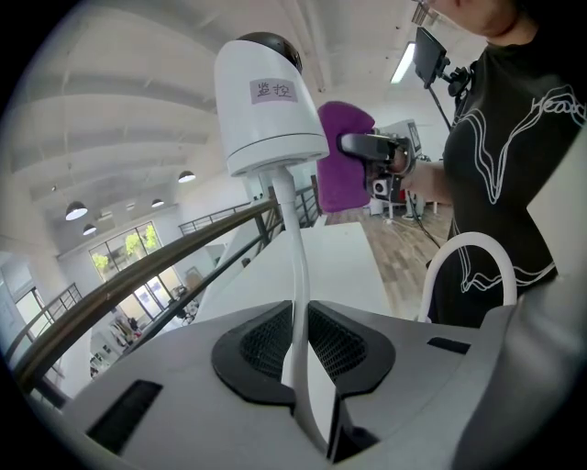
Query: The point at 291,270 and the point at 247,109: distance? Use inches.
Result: 24in
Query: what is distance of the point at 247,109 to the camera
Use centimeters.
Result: 7cm
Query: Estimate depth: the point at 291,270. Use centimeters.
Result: 62cm
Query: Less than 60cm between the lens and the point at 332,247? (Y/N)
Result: N
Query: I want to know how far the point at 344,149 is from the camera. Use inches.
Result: 6in
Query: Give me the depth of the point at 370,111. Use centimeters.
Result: 271cm
